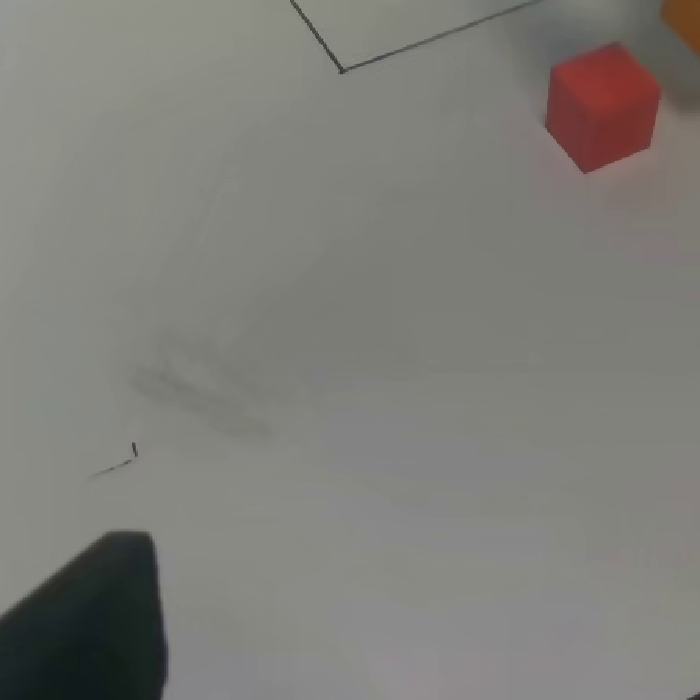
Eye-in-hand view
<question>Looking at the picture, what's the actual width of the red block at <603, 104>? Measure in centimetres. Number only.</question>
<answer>5.9</answer>
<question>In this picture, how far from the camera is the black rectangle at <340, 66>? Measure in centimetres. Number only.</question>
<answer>52.6</answer>
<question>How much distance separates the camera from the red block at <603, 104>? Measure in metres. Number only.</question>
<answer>0.448</answer>
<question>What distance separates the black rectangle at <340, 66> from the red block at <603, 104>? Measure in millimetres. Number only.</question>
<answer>157</answer>
